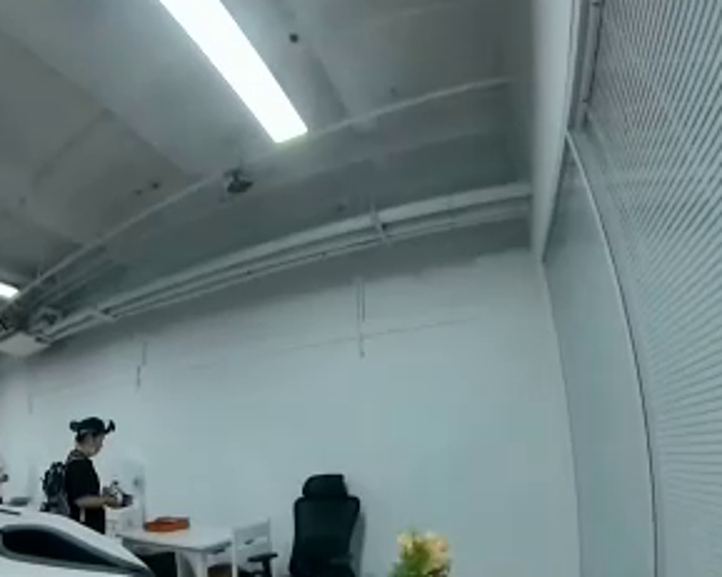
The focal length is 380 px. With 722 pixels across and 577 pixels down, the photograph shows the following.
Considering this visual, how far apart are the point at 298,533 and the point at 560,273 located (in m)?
2.402

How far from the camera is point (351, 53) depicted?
260.0 cm

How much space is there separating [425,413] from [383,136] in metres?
2.063

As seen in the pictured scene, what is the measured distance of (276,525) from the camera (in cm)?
248.0

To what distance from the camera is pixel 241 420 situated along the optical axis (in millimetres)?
2971

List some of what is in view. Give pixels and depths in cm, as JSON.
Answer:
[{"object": "flowers", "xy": [423, 555], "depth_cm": 69.3}]

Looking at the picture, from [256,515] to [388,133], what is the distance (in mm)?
3141

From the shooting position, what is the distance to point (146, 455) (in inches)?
124.04

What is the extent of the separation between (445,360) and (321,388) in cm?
99.4

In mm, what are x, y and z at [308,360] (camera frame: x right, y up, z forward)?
(-429, -578, 3015)

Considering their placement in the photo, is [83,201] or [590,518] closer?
[590,518]

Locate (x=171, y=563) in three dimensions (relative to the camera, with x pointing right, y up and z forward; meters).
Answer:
(-1.517, -2.048, 2.207)

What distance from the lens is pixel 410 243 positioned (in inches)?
126.36

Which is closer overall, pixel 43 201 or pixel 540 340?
pixel 540 340

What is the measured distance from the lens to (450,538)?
2.082 meters

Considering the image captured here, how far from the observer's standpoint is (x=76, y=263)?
3885 millimetres

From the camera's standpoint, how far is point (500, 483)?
2.149m
